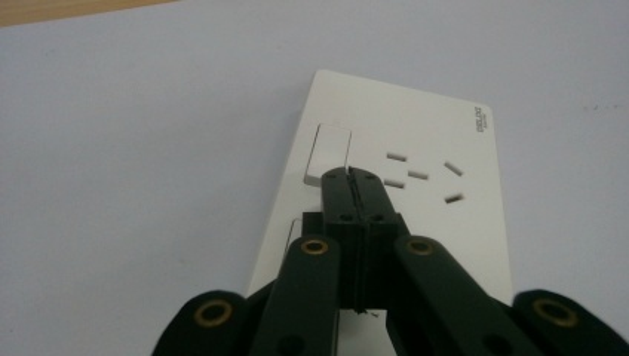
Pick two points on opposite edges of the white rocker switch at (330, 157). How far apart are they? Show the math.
Real span ~ 1.4 cm
Opposite edges: (310, 152), (346, 162)
Span in pixels = sqrt((346 - 310)**2 + (162 - 152)**2) = 37 px
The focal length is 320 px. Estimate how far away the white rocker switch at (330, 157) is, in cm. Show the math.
Depth = focal length * real span / span in pixels = 320 * 1.4 / 37 = 12.1 cm
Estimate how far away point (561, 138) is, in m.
0.18
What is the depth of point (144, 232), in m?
0.13
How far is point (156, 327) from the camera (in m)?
0.11
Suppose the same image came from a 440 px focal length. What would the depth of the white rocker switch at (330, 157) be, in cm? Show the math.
Depth = focal length * real span / span in pixels = 440 * 1.4 / 37 = 16.6 cm
